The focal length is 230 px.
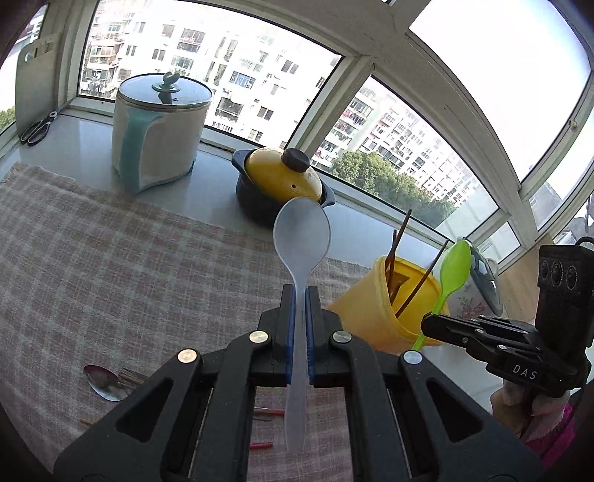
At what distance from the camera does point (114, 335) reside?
0.568ft

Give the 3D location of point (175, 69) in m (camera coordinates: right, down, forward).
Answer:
(-0.269, -0.361, 0.349)

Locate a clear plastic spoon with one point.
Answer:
(302, 237)

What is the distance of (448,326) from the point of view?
0.133 meters

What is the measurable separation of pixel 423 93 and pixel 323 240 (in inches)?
17.65

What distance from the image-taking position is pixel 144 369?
171 millimetres

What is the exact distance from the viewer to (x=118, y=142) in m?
0.247

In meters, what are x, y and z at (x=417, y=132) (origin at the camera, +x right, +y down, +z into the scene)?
(0.313, -0.265, 0.498)

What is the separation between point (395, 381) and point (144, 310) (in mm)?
264

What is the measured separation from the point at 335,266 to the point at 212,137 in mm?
387

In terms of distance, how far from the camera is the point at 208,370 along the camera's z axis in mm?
63

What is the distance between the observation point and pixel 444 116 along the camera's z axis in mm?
397

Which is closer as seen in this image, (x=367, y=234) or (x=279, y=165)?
(x=279, y=165)

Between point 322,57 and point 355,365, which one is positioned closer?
point 355,365

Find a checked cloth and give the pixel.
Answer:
(93, 252)

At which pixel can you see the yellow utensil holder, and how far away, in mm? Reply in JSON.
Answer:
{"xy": [364, 308], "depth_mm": 247}

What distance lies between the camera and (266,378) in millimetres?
65

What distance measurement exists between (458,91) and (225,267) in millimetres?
644

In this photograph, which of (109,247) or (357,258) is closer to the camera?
(109,247)

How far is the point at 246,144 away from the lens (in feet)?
1.651
